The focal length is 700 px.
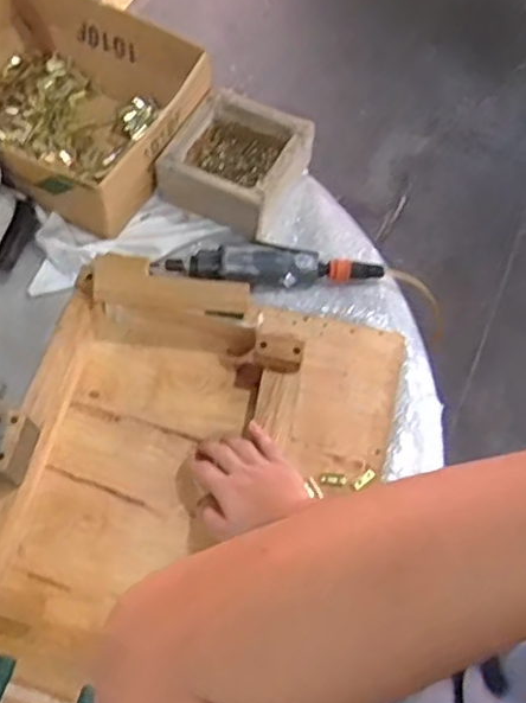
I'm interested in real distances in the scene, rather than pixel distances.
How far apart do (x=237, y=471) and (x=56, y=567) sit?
0.23 meters

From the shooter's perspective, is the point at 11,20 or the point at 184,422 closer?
the point at 184,422

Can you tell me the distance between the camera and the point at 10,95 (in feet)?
3.58

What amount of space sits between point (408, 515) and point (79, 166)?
915mm

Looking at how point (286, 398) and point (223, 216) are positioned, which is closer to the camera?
point (286, 398)

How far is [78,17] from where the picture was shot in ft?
3.57

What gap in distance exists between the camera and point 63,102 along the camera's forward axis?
1095 mm

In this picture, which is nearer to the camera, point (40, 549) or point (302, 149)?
point (40, 549)

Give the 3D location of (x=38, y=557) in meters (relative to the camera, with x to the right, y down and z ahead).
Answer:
(-0.251, 0.231, 0.759)

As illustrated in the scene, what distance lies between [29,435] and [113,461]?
11.2cm

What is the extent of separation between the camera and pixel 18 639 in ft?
2.24

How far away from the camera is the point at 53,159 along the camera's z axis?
1035mm

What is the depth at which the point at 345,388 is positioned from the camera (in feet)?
2.79

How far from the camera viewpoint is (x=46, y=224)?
0.97 metres

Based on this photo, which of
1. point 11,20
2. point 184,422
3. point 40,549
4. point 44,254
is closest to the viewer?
point 40,549

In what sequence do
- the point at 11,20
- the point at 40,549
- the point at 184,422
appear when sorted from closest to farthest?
the point at 40,549, the point at 184,422, the point at 11,20

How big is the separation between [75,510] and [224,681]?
0.60m

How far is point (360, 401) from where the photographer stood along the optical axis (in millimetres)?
849

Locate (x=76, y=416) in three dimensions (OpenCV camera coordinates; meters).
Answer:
(-0.228, 0.080, 0.839)

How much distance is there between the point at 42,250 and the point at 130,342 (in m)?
0.19

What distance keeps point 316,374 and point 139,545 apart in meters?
0.29

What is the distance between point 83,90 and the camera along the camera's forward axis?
1113 millimetres

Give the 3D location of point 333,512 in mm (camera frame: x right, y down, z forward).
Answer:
(26, 60, 256)
